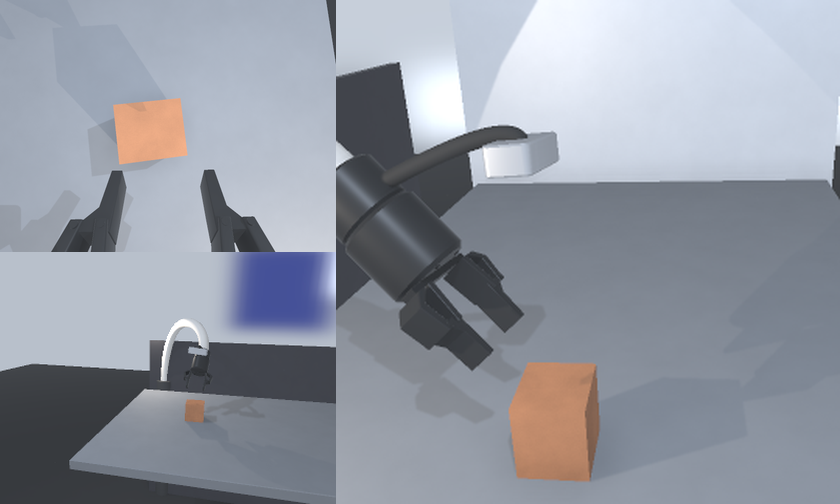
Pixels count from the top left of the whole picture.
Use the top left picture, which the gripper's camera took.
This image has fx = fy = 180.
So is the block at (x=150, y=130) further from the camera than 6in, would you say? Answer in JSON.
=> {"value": true}
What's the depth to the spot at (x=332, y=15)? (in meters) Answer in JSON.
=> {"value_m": 1.189}
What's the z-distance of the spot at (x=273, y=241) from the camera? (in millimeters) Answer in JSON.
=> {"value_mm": 261}
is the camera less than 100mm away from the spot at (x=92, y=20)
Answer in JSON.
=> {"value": false}
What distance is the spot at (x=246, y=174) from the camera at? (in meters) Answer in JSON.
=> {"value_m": 0.263}
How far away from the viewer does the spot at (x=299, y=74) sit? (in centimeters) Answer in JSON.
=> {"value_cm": 28.2}
